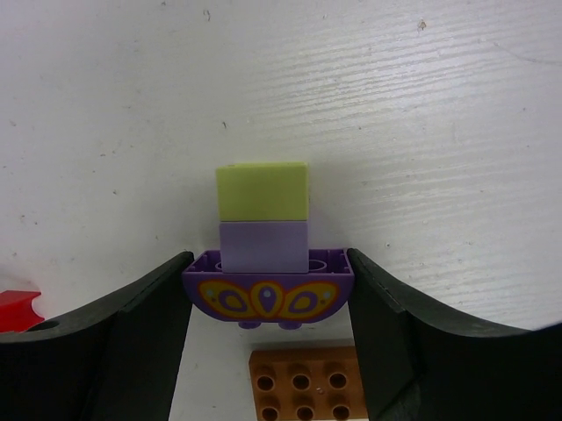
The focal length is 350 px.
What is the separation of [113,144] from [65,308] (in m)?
0.088

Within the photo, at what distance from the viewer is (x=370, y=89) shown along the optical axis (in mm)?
140

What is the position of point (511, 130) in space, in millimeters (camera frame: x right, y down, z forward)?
(91, -33, 137)

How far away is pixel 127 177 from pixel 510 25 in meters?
0.169

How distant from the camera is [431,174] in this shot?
143 mm

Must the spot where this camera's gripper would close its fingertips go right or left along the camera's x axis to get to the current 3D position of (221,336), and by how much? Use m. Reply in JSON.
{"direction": "left", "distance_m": 0.024}

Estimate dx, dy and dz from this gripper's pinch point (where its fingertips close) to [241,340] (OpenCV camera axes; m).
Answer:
(-0.015, 0.042, 0.016)

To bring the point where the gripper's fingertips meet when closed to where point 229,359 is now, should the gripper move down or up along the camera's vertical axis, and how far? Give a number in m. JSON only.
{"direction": "down", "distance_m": 0.052}

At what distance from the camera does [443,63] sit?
13.5 cm

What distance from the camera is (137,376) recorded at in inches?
3.43

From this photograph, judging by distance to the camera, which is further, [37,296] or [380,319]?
[37,296]

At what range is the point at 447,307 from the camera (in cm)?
8.4

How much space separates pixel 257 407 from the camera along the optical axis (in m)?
0.158

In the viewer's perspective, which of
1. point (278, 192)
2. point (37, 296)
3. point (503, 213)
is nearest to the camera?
point (278, 192)

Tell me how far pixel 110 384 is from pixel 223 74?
0.119 m

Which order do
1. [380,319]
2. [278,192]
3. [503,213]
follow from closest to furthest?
[380,319] → [278,192] → [503,213]

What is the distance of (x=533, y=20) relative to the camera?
0.425 feet

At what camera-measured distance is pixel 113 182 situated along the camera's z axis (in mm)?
158

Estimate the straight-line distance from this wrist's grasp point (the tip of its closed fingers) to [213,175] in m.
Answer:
0.044

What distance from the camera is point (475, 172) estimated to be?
141 mm

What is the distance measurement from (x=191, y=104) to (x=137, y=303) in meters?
0.092

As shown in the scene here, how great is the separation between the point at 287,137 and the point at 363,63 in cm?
4.2

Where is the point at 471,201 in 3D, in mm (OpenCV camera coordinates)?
(78, -5, 143)

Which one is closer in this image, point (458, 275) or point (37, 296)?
point (458, 275)

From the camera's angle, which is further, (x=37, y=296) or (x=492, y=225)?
(x=37, y=296)

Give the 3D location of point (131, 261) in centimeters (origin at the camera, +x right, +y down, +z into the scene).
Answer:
(-7.2, 2.3, 16.4)

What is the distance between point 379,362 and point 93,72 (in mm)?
160
